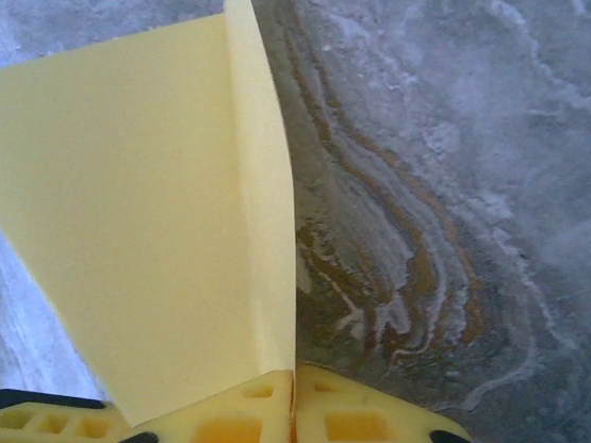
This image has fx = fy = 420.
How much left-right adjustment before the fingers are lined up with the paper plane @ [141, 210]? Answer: Left 3.9 cm.
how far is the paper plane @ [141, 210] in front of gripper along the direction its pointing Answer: 2.9 cm.
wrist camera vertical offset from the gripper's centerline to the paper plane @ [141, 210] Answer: Up 3.1 cm.
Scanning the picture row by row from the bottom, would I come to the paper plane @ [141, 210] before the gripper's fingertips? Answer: No.
